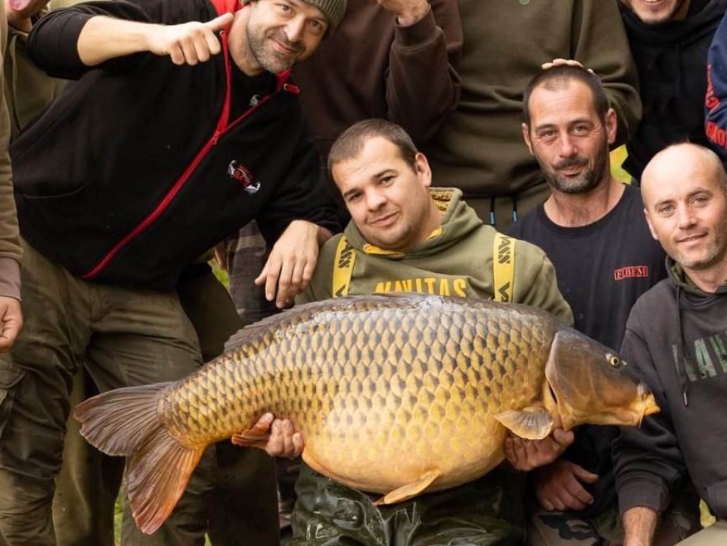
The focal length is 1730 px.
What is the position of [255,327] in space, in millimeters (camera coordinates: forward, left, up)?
(5449, 337, -170)

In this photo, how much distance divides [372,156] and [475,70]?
1.04 m

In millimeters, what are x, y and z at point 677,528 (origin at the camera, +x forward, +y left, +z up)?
(5721, -1045, -851)

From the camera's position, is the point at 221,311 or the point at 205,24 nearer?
the point at 205,24

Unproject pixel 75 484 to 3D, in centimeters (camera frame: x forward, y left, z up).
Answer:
(635, 105, -77)

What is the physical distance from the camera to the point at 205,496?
6240mm

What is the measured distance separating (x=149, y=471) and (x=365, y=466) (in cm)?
70

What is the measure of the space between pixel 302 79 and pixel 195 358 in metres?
1.16

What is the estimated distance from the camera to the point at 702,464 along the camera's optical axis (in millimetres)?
5519

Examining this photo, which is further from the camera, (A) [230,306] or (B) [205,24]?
(A) [230,306]

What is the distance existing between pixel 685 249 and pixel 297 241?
1307mm

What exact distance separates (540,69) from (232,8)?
1.22 meters

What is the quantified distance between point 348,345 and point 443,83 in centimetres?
130

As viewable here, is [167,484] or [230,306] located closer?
[167,484]

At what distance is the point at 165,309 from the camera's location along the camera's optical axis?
612cm

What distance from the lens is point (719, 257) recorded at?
218 inches

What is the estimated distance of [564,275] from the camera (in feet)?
19.9

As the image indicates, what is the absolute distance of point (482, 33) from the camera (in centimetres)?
662

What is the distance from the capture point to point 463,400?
17.1 ft

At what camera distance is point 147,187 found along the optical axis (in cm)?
588

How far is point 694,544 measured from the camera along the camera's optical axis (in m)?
5.48
